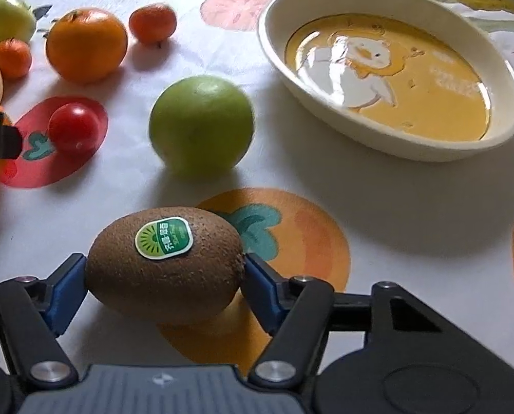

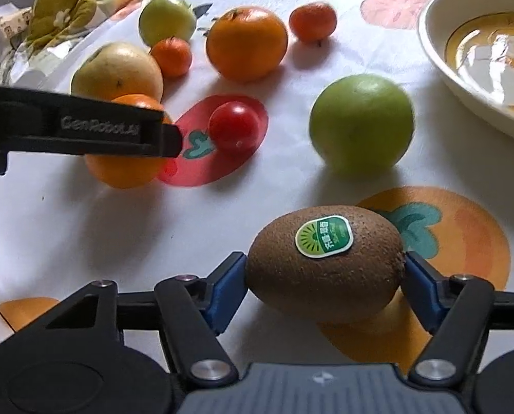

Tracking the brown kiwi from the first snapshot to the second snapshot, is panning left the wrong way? yes
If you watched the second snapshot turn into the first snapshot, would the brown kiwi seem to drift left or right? left
